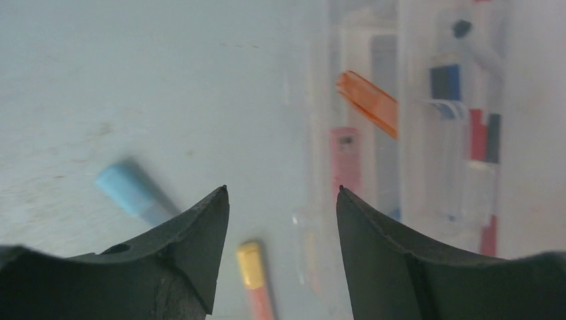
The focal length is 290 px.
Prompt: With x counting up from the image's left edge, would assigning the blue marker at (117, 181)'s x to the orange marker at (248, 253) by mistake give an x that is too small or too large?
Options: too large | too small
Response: too small

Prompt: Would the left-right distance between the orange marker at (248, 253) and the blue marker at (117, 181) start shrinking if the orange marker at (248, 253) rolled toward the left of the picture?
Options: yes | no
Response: yes

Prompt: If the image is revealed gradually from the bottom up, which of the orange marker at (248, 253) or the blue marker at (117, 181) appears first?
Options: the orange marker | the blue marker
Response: the orange marker

